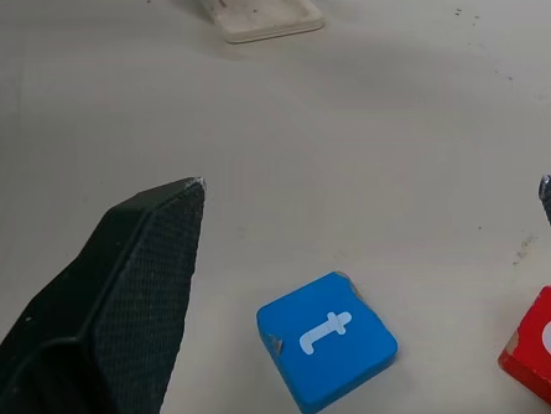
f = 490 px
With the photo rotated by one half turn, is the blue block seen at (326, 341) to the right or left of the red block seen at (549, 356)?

Right

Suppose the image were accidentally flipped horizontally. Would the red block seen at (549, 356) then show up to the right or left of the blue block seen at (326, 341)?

Left

